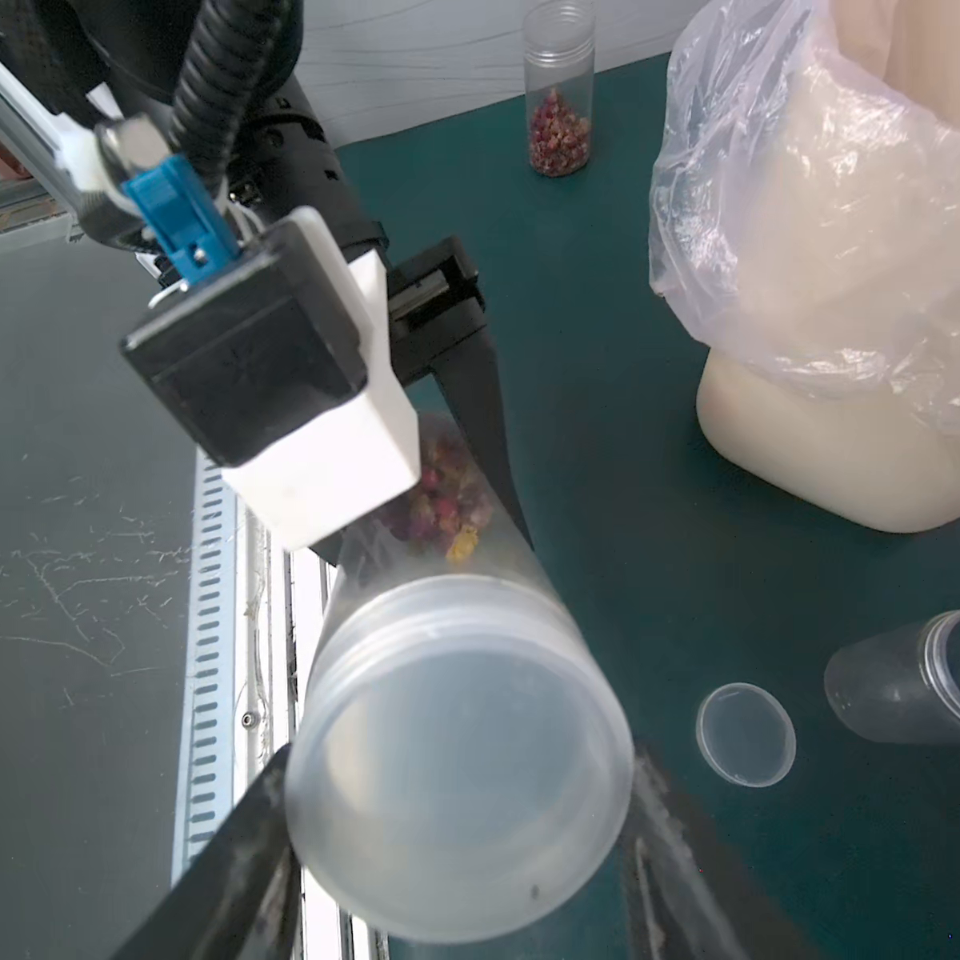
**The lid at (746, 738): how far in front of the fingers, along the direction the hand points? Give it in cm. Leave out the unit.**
17.2

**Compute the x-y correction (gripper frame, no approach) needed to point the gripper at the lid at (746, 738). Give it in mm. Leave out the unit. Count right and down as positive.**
[+183, +207]

